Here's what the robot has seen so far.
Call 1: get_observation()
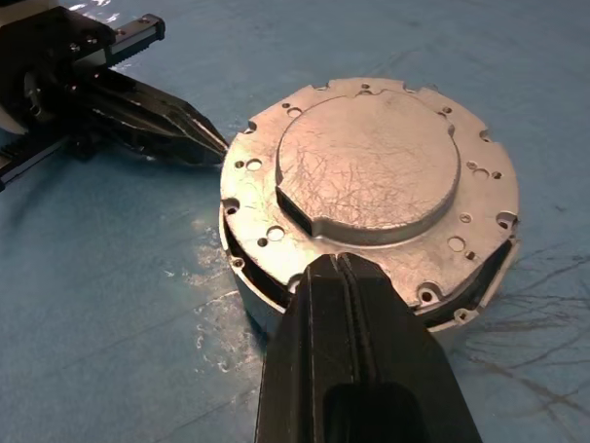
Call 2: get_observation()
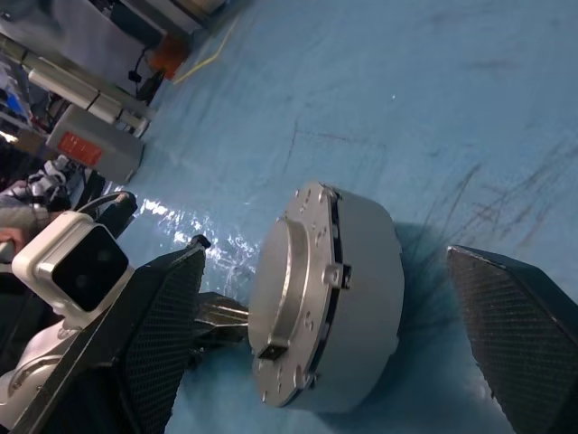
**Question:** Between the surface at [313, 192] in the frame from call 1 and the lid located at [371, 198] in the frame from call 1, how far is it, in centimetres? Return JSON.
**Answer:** {"value_cm": 1.6}

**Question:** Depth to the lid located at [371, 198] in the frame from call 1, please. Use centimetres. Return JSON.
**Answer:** {"value_cm": 10.7}

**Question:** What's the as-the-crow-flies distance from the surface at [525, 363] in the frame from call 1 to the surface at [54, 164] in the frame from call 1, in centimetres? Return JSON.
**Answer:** {"value_cm": 22.9}

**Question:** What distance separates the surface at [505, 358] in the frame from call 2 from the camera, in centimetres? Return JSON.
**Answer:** {"value_cm": 7.4}

